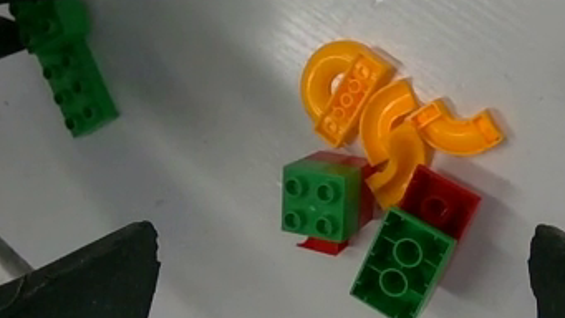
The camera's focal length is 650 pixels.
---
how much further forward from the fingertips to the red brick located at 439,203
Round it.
About 9 centimetres
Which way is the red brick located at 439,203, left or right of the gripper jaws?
Right
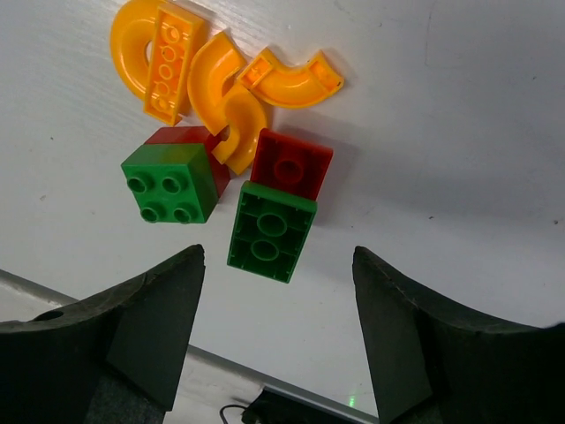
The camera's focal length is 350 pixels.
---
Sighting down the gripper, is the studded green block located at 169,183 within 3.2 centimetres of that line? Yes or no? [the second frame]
No
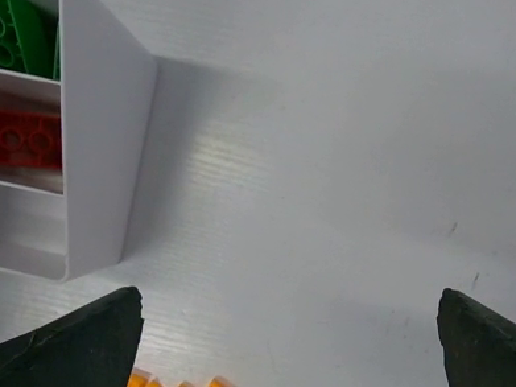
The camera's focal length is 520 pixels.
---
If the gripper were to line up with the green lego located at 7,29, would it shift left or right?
Left
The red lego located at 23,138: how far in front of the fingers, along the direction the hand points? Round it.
About 15 centimetres
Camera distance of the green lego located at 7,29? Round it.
About 27 centimetres
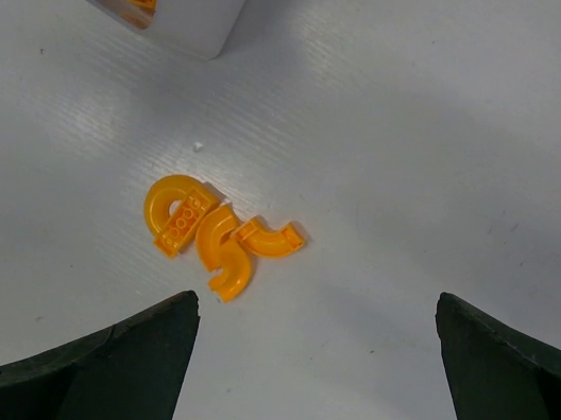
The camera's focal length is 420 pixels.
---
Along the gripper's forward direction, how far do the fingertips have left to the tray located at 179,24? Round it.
About 10 centimetres
